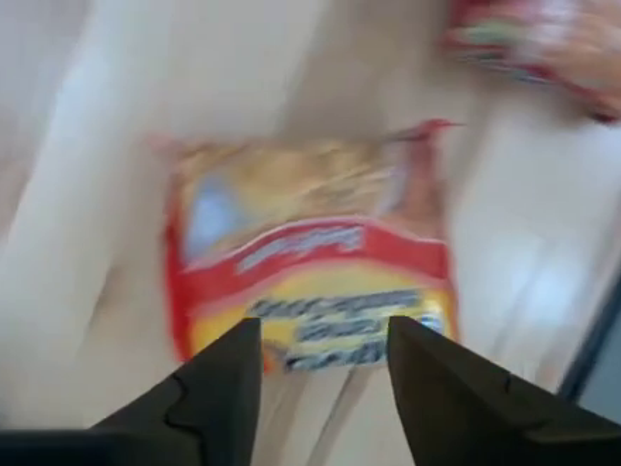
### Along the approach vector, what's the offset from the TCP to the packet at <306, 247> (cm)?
6.4 cm.

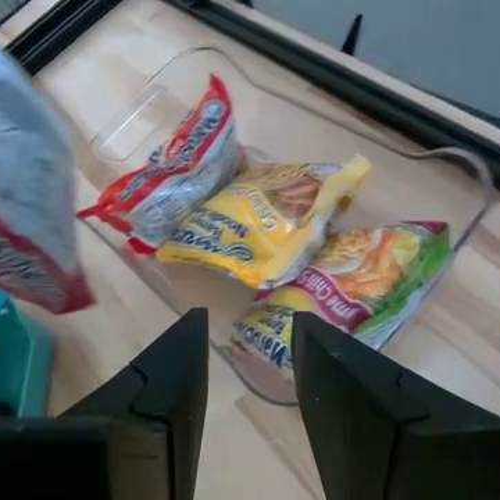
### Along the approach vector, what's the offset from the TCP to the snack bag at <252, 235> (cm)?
17.8 cm.

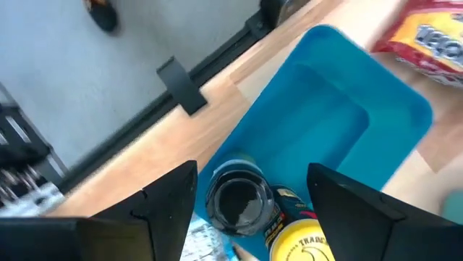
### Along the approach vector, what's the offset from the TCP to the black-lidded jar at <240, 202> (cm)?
2.8 cm.

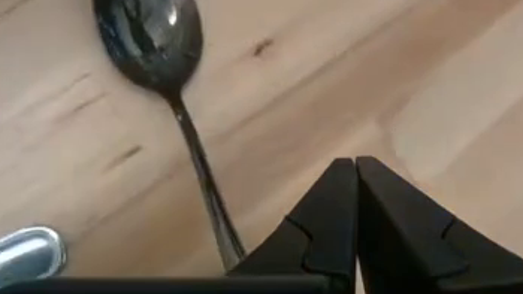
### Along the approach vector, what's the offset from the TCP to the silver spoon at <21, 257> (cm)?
5.0 cm.

